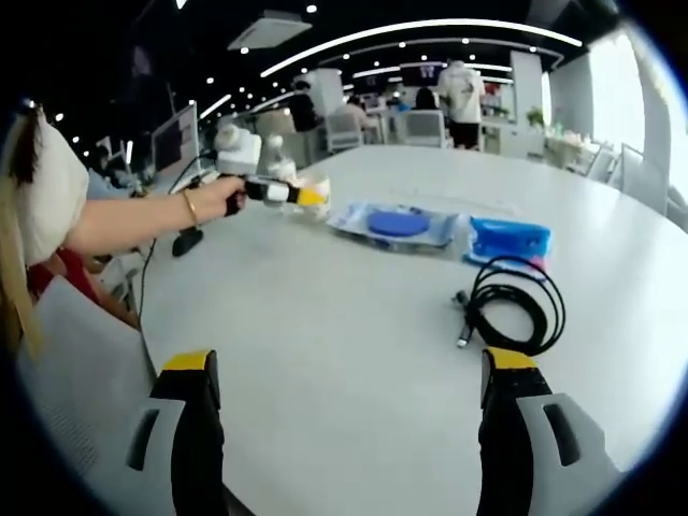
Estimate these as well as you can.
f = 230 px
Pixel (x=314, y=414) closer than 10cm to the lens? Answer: No
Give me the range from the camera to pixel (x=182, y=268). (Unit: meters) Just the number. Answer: 0.390
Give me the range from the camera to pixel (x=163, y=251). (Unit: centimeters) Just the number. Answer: 48.8
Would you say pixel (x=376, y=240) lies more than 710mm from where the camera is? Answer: No
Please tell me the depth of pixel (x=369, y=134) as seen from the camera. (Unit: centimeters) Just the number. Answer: 294.2
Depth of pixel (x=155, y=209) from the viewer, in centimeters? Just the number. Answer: 21.2
